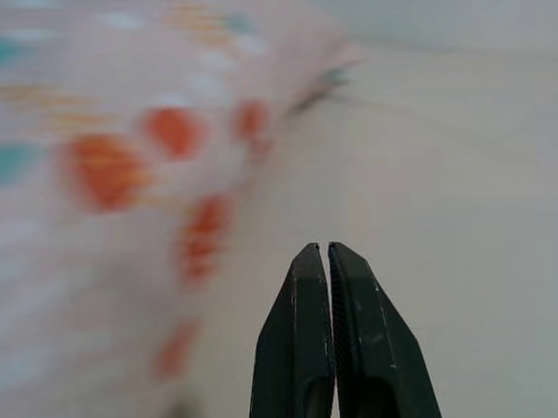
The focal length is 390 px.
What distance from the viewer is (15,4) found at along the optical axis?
195 millimetres

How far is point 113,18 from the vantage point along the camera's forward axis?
0.217m

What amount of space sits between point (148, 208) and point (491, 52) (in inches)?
37.80

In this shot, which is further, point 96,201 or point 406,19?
point 406,19

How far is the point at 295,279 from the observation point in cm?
8.6

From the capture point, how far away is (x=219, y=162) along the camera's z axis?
0.214 meters

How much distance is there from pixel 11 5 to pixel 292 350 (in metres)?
0.220

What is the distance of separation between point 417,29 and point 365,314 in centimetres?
95.7

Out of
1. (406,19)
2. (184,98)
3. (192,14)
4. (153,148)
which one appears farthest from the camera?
(406,19)

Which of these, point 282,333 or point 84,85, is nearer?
point 282,333

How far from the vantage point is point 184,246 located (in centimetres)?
18.9

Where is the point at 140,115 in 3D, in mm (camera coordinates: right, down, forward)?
(-62, -42, 177)

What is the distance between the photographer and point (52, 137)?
143 millimetres

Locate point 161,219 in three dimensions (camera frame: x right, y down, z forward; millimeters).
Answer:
(-51, 4, 171)

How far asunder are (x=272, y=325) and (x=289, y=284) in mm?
13

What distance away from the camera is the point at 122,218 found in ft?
0.497

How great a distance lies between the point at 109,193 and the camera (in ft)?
0.492

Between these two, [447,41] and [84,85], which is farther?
[447,41]

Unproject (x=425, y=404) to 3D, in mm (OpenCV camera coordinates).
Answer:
(24, 32, 63)

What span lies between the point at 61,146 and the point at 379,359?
0.132 metres

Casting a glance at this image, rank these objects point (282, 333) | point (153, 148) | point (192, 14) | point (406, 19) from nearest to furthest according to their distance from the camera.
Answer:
point (282, 333) → point (153, 148) → point (192, 14) → point (406, 19)

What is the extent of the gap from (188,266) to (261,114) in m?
0.130

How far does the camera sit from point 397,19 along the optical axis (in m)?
0.867
